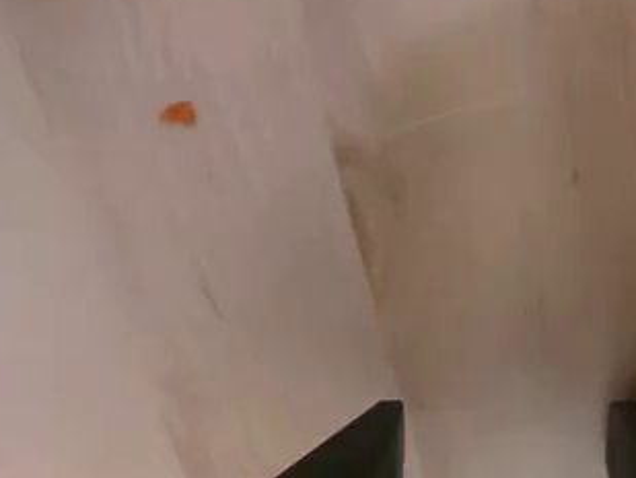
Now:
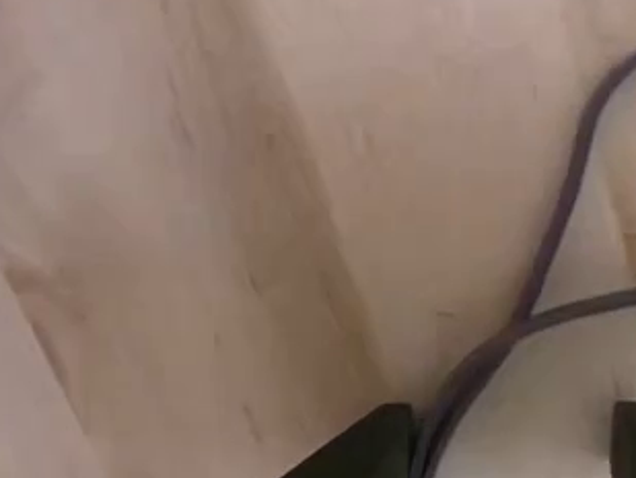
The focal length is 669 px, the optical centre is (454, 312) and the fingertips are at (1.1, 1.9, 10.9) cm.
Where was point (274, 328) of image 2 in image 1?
[586, 223]
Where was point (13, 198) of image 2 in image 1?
[352, 66]
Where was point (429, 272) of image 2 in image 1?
out of view
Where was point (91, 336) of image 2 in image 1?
[402, 213]
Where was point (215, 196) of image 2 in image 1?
[554, 79]
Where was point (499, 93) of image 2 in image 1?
out of view
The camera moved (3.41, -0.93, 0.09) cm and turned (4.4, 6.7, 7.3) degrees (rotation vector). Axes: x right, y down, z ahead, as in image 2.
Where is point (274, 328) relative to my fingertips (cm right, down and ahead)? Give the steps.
In image 1: (586, 223)
Lens distortion: small
Without the rotation = (586, 223) rotated by (-4.4, -6.7, -7.3) degrees = (497, 265)
Disparity in x = 497 − 274 = 223 px
Pixels from centre = 497 − 454 = 43 px
Depth = (focal length × move right − pixels from centre × move ahead) / disparity = (669 × 3.41 − 43 × 0.09) / 223 = (2281.29 − 3.87) / 223 = 2277.42 / 223 = 10.2 cm
Right of the camera = (x − centre x) × depth / focal length = (274 − 454) × 10.2 / 669 = -2.7 cm
Down from the camera = (y − centre y) × depth / focal length = (328 − 312) × 10.2 / 669 = 0.2 cm
Offset = (right, down, depth) − fingertips = (-2.7, 0.2, 10.2) − (1.1, 1.9, 10.9) = (-3.8, -1.7, -0.7) cm
Would the fingertips close on that exact spot? maybe
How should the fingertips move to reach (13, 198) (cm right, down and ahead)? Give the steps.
In image 1: (352, 66)
Lens distortion: small
Without the rotation = (352, 66) rotated by (-4.4, -6.7, -7.3) degrees = (246, 137)
Disparity in x = 246 − 13 = 233 px
Pixels from centre = 246 − 454 = -208 px
Depth = (focal length × move right − pixels from centre × move ahead) / disparity = (669 × 3.41 − (-208) × 0.09) / 233 = (2281.29 − (-18.72)) / 233 = 2300.01 / 233 = 9.9 cm
Right of the camera = (x − centre x) × depth / focal length = (13 − 454) × 9.9 / 669 = -6.5 cm
Down from the camera = (y − centre y) × depth / focal length = (198 − 312) × 9.9 / 669 = -1.7 cm
Offset = (right, down, depth) − fingertips = (-6.5, -1.7, 9.9) − (1.1, 1.9, 10.9) = (-7.6, -3.6, -1.0) cm
Would the fingertips close on that exact spot? no
